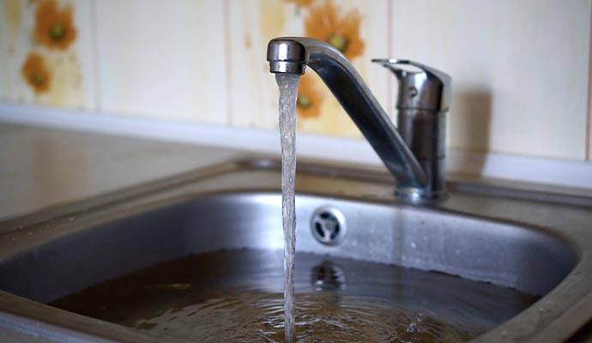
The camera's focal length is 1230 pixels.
Would you mind estimating how wide the faucet lever handle at 419,85 is? (Unit: millimeters) No need to be exact. Write numbers in words.
Answer: Forty-two millimetres
How wide must the gripper open to fit around the faucet neck at 355,107? (Unit: millimeters) No need to be exact. Write numbers in words.
Answer: Twenty-seven millimetres
